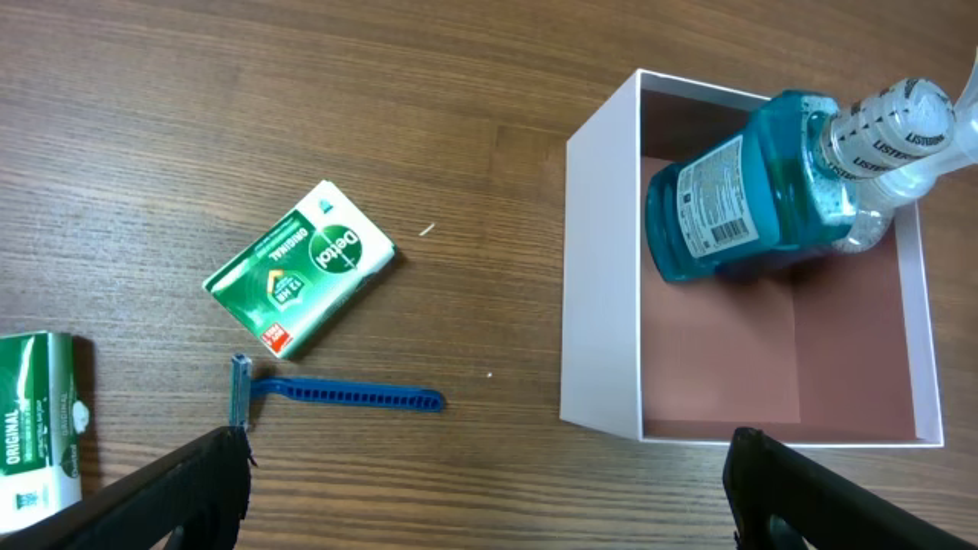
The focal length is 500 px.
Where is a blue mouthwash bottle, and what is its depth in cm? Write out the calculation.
Location: (749, 203)
Edge pixels: (658, 264), (936, 86)
Apparent size = √((936 − 658)² + (264 − 86)²) = 330 px
True size ≈ 17.1 cm
Depth = focal length × true size ÷ apparent size = 500 × 17.1 ÷ 330 = 25.9 cm
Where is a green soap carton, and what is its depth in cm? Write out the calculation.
Location: (297, 274)
Edge pixels: (243, 322), (359, 212)
Apparent size = √((359 − 243)² + (322 − 212)²) = 160 px
True size ≈ 8.4 cm
Depth = focal length × true size ÷ apparent size = 500 × 8.4 ÷ 160 = 26.2 cm
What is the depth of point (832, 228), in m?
0.224
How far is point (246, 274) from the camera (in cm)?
25.6
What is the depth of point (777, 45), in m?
0.417
